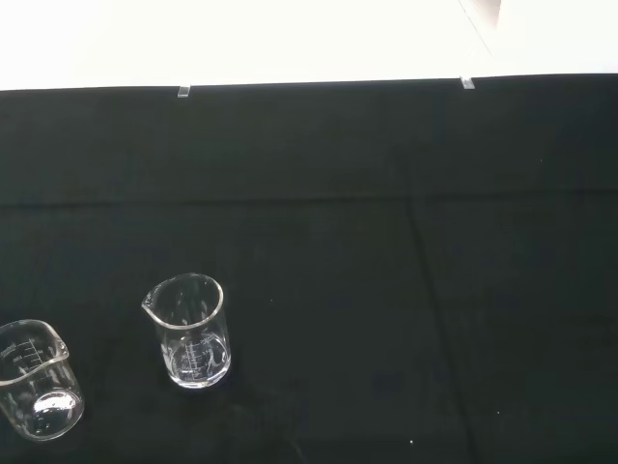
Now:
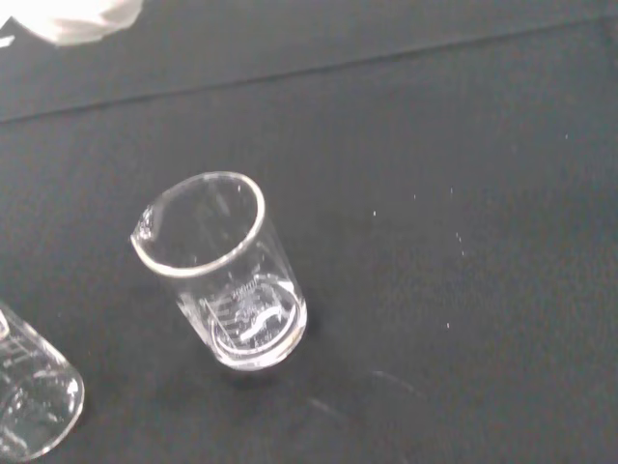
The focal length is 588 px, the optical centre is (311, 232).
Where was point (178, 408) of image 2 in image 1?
[149, 410]
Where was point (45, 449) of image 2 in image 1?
[59, 434]
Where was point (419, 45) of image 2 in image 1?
[303, 195]
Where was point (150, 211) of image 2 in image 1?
[154, 290]
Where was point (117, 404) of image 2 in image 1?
[108, 408]
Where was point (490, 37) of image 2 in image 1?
[345, 197]
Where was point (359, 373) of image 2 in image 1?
[260, 392]
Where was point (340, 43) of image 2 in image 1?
[252, 185]
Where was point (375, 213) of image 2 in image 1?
[272, 300]
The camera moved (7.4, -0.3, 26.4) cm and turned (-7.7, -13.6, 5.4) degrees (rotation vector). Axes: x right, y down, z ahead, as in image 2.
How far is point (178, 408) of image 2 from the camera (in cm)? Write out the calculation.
Match in image 1: (149, 410)
Lens distortion: small
Without the rotation = (149, 410) rotated by (7.7, 13.6, -5.4) degrees = (308, 329)
Disparity in x = 308 - 178 = 130 px
Pixels from centre = 308 - 311 = -3 px
Depth = (focal length × move right - pixels from centre × move ahead) / disparity = (588 × 7.4 - (-3) × 26.4) / 130 = (4351.2 - (-79.2)) / 130 = 4430.4 / 130 = 34.1 cm
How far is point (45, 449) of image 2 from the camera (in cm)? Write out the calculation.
Match in image 1: (59, 434)
Lens distortion: small
Without the rotation = (59, 434) rotated by (7.7, 13.6, -5.4) degrees = (232, 353)
Disparity in x = 232 - 45 = 187 px
Pixels from centre = 232 - 311 = -79 px
Depth = (focal length × move right - pixels from centre × move ahead) / disparity = (588 × 7.4 - (-79) × 26.4) / 187 = (4351.2 - (-2085.6)) / 187 = 6436.8 / 187 = 34.4 cm
